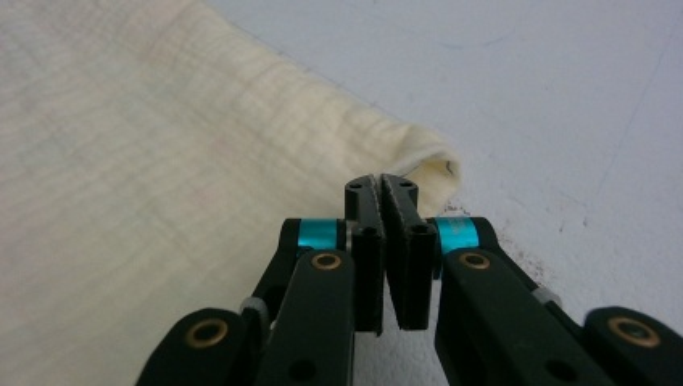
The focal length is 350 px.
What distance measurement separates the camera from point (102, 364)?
9.9 centimetres

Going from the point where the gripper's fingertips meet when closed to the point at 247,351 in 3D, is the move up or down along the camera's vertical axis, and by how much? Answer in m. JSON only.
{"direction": "down", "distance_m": 0.018}

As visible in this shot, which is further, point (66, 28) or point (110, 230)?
point (66, 28)

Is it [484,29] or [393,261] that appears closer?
[393,261]

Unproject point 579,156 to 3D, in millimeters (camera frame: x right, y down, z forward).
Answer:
(100, -15, 146)

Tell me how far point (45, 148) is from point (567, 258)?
204 mm

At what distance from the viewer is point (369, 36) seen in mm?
190

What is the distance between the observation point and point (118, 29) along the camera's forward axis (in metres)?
0.188

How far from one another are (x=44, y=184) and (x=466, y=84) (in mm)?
184

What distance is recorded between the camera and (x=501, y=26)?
0.649 feet

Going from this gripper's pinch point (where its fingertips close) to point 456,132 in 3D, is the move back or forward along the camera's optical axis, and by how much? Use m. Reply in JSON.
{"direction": "forward", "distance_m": 0.039}

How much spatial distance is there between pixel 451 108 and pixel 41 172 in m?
0.172

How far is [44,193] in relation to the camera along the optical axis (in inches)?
5.11

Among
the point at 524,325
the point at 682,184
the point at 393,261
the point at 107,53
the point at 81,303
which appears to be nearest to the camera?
the point at 524,325

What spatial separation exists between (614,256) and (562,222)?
0.75 inches

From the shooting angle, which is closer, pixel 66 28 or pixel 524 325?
pixel 524 325

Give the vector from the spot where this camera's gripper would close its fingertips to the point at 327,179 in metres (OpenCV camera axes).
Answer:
(-0.014, -0.011, 0.011)

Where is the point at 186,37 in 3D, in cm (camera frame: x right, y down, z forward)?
(-8.2, -8.1, 18.3)

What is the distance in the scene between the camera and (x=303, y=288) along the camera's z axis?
61 millimetres

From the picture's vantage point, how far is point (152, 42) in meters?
0.182

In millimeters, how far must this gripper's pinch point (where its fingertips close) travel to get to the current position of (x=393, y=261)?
29

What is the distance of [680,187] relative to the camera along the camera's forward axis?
139 millimetres

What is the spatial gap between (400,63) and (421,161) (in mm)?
81

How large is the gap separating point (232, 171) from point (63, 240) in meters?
0.061

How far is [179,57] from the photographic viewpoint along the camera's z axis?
0.575 feet

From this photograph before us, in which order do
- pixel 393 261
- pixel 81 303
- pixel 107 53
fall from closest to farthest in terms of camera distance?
pixel 393 261
pixel 81 303
pixel 107 53

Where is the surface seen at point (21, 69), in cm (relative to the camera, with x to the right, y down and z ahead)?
(-15.4, -5.9, 16.8)
